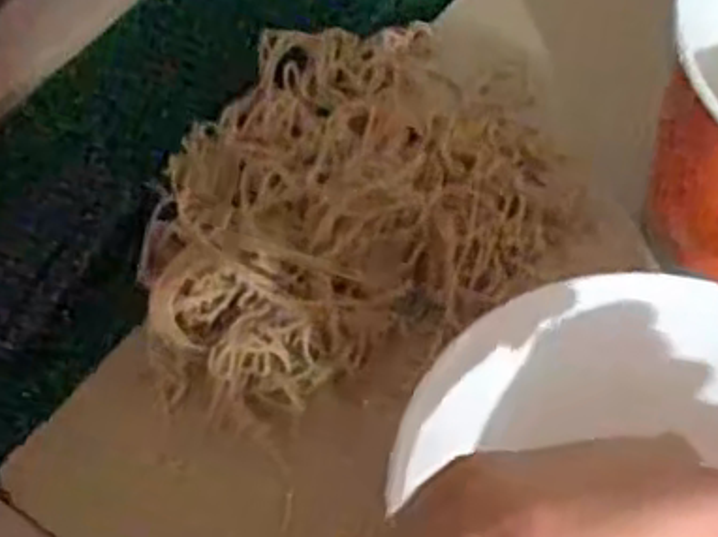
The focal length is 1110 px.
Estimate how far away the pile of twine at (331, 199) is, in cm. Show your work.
Edges: (147, 224), (569, 221)
True span ≈ 19.1 cm
Apparent span = sqrt((569 - 147)^2 + (224 - 221)^2) = 422 px
Distance = focal length * true span / apparent span = 1110 * 19.1 / 422 = 50.2 cm
